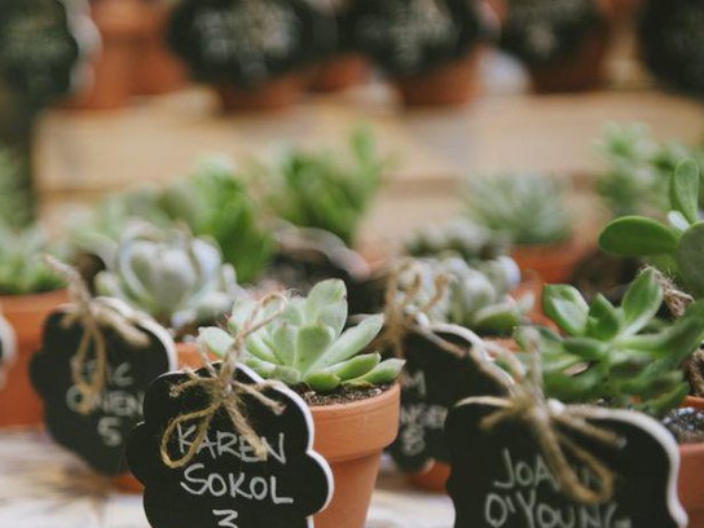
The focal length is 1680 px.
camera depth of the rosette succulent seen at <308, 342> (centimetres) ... 51.9
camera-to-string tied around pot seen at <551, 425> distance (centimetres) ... 47.3
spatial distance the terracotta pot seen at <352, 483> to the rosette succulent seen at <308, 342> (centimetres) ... 5.0
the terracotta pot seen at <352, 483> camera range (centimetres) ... 53.6
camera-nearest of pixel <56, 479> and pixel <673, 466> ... pixel <673, 466>
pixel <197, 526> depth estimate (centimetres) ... 52.6
